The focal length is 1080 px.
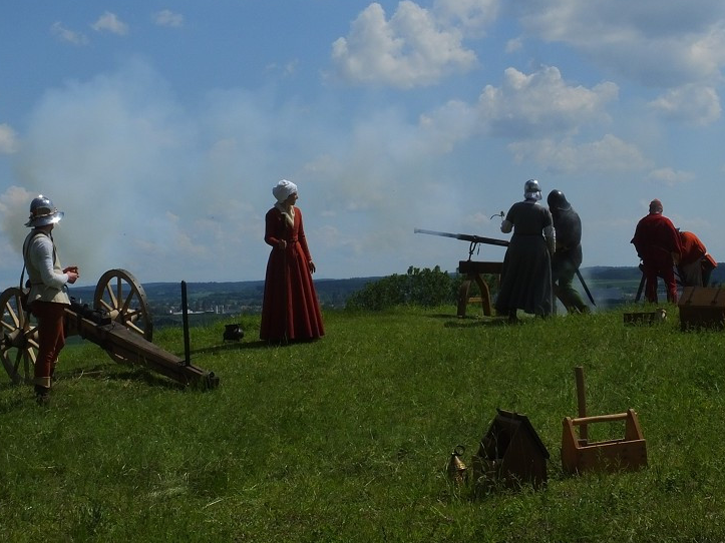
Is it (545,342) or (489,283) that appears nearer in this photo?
(545,342)

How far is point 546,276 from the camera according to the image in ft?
49.0

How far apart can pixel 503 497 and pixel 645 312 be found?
25.4 feet

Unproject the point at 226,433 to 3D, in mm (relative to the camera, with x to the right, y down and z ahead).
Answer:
(-1061, 1263, 8495)

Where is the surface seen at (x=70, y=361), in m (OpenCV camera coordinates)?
(-3.70, 1.14, 13.91)

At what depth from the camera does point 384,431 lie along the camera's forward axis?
26.2ft

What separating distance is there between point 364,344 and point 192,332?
3.82 meters

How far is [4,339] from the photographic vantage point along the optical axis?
12283 mm

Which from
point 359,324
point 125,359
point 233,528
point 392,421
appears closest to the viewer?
point 233,528

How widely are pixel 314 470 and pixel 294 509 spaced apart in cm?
105

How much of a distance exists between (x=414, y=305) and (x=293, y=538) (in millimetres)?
15467

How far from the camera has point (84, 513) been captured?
19.9ft

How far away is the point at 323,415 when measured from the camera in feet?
29.0

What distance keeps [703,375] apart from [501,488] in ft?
11.0

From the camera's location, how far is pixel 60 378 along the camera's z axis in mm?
11748

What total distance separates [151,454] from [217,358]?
5054 millimetres

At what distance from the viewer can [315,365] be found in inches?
463

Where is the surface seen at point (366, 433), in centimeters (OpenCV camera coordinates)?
(3, 120, 801)

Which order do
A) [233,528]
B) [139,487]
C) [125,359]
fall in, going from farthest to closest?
[125,359] > [139,487] > [233,528]

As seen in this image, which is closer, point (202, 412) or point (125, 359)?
point (202, 412)

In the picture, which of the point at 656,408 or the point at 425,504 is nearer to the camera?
the point at 425,504

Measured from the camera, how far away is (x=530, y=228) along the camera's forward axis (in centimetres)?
1495

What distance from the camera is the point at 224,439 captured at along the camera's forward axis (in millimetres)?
8370
